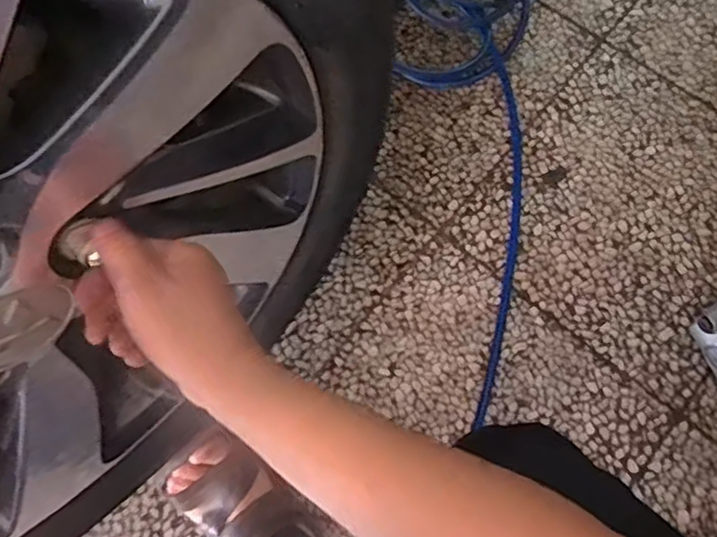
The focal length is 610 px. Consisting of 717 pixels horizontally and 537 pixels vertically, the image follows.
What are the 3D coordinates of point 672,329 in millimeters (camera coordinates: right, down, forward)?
(403, 80, 737)

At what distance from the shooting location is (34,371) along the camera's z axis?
0.551m

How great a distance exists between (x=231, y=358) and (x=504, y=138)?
60.8cm

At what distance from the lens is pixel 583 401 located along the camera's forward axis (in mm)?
744

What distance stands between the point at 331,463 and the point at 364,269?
1.677 feet

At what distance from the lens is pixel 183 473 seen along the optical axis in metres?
0.686

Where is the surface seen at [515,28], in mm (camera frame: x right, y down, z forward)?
(238, -365, 880)

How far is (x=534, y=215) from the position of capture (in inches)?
31.99

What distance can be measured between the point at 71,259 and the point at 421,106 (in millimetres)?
598

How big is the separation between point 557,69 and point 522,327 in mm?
391

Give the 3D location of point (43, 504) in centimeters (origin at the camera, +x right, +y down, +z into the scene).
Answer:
(-23.8, 18.1, 55.2)

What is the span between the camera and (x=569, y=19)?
0.877 meters

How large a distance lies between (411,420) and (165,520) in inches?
12.71

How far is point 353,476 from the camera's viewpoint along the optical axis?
35.4cm

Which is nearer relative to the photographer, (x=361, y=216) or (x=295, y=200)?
(x=295, y=200)

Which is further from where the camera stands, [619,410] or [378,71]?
[619,410]

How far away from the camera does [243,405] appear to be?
0.367 metres

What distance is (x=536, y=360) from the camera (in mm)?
770

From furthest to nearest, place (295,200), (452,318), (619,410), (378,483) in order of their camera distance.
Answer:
(452,318), (619,410), (295,200), (378,483)

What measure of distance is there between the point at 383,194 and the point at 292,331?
22.2 cm

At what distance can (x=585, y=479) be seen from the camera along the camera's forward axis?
0.480 m

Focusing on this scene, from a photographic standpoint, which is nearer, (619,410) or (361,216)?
(619,410)

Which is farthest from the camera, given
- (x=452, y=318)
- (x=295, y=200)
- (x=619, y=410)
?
(x=452, y=318)
